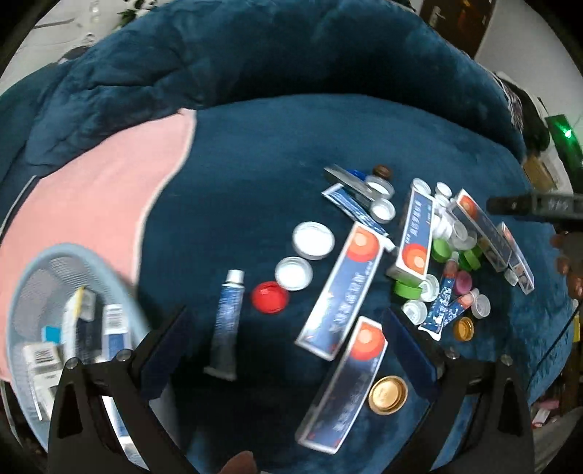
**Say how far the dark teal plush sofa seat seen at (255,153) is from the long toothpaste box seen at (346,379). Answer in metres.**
0.278 meters.

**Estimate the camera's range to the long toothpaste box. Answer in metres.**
0.148 meters.

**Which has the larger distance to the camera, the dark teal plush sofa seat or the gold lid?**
The dark teal plush sofa seat.

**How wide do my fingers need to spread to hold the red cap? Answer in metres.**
0.030 meters.

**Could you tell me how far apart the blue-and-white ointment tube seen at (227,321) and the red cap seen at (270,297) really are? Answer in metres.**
0.042 meters.

